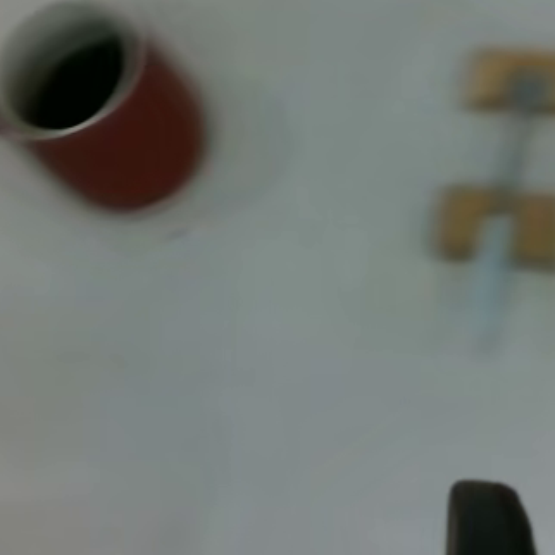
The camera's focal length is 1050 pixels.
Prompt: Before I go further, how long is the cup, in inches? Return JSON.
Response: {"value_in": 4.5}

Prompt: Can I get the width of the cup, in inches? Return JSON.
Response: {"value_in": 3.1}

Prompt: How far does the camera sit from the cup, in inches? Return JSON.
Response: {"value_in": 21.6}

